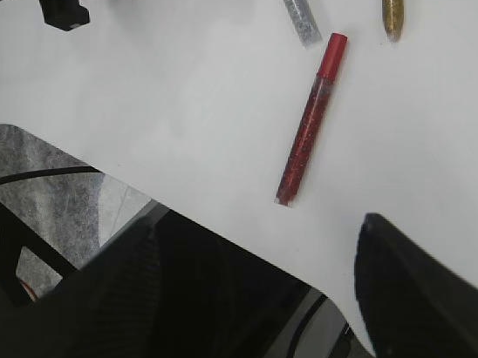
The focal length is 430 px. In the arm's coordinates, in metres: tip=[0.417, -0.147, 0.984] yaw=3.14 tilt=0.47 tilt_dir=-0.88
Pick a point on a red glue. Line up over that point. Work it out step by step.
Red glue: pixel (312, 119)
Where the gripper would land: (333, 152)
Error right in the image ≈ -0.014 m
Error up in the image ≈ 0.025 m
Image right, in the arm's axes = (cos(yaw), sin(yaw)) = (cos(3.14), sin(3.14)) = (-1.000, 0.002)
Image up, in the arm's axes = (-sin(yaw), cos(yaw)) = (-0.002, -1.000)
Move = error right · image right + error up · image up = -0.014 · (-1.000, 0.002) + 0.025 · (-0.002, -1.000) = (0.014, -0.025) m
New position = tip + move = (0.417, -0.147) + (0.014, -0.025) = (0.431, -0.172) m
Length of the move = √(0.014² + (-0.025)²) = 0.029 m
Lined up to begin with (within 0.02 m)? 0.029 ≥ 0.02, so no
